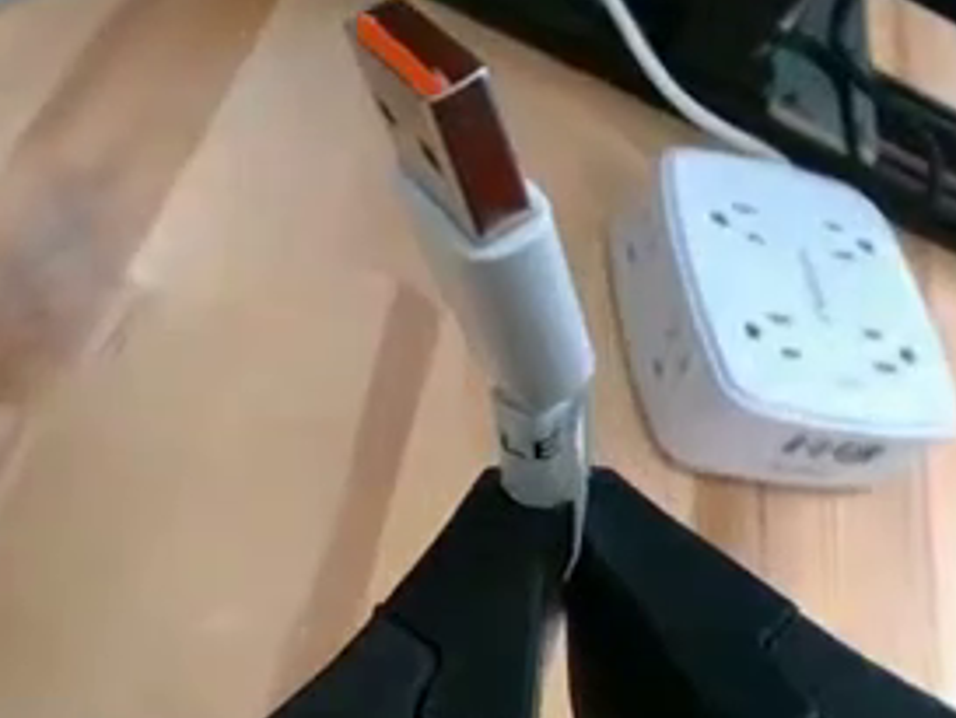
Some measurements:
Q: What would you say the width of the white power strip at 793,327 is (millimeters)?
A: About 108 mm.
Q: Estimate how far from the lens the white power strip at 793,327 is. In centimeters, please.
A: About 35.8 cm.
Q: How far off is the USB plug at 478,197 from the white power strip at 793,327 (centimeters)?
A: About 29.0 cm.
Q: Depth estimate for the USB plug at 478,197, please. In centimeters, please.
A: About 8.6 cm.
